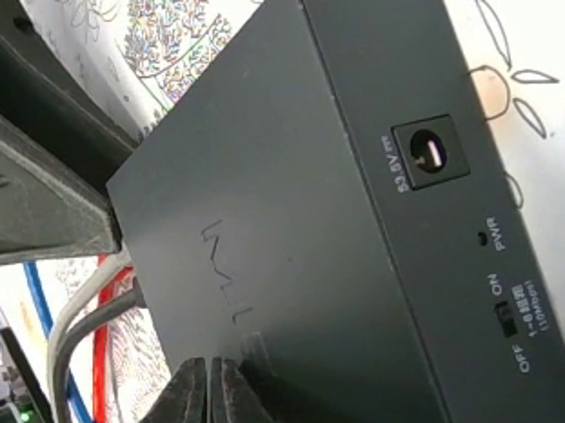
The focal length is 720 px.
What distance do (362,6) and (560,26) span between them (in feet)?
0.08

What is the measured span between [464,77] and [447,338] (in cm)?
3.8

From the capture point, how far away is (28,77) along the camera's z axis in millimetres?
211

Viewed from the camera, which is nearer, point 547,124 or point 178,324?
point 547,124

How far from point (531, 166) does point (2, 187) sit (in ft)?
0.47

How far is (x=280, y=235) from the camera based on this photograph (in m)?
0.12

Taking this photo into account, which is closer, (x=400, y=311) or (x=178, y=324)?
(x=400, y=311)

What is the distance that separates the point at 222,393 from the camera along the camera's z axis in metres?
0.12

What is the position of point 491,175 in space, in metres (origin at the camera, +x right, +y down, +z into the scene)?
(0.030, -0.005, 0.106)

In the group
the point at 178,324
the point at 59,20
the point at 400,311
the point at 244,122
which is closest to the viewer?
the point at 400,311

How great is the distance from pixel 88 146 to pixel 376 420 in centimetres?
13.2

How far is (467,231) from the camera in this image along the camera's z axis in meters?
0.10

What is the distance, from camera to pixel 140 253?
17.1 cm

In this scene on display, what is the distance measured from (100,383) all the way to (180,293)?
19.4 cm

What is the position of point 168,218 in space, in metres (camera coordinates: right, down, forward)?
(-0.025, 0.002, 0.154)

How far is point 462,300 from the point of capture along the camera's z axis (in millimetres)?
99

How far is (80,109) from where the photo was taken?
0.21 meters

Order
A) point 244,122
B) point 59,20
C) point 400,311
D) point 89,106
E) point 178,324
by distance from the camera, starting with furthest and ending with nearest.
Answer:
point 59,20 > point 89,106 > point 178,324 > point 244,122 > point 400,311

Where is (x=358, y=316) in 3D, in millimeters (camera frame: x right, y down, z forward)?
(11, 16, 105)

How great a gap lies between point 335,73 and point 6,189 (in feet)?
0.41

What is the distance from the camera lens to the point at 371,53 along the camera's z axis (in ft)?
0.33

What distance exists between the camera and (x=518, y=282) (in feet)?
0.34

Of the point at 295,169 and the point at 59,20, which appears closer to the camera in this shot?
the point at 295,169
